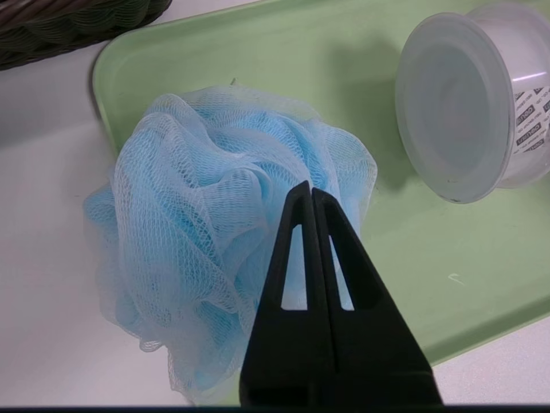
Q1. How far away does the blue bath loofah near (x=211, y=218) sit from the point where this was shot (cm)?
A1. roughly 14.1 cm

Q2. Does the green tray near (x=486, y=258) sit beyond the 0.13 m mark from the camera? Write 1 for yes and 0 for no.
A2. 1

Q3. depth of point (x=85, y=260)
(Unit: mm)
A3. roughly 233 mm

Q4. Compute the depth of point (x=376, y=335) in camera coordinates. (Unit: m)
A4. roughly 0.077 m

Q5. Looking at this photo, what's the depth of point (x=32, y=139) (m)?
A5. roughly 0.235 m

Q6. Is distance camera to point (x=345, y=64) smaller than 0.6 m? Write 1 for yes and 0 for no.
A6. 1

